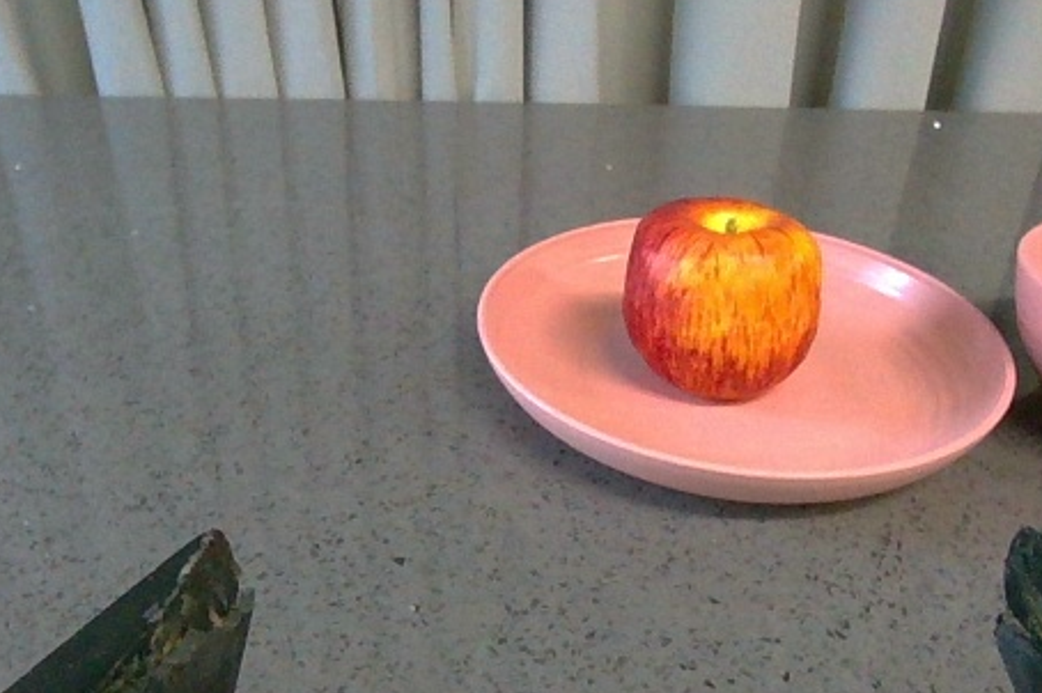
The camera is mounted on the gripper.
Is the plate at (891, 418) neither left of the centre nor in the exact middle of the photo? Yes.
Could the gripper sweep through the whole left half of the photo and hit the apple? No.
